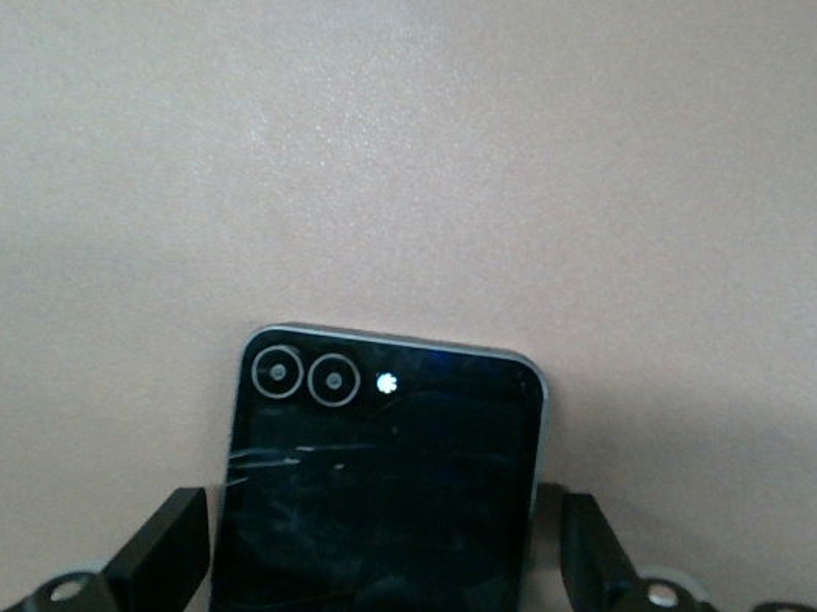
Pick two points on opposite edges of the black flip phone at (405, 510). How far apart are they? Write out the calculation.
Physical size ≈ 7.2 cm
Opposite edges: (225, 487), (528, 526)
Size in the image = sqrt((528 - 225)^2 + (526 - 487)^2) = 305 px
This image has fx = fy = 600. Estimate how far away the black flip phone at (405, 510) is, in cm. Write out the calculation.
Distance from the camera = focal length * physical size / size in the image = 600 * 7.2 / 305 = 14.2 cm
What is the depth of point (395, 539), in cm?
13.9
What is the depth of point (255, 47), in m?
0.156
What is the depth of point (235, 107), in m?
0.156
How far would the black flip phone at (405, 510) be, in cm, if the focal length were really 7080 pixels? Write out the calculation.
Distance from the camera = focal length * physical size / size in the image = 7080 * 7.2 / 305 = 167.1 cm
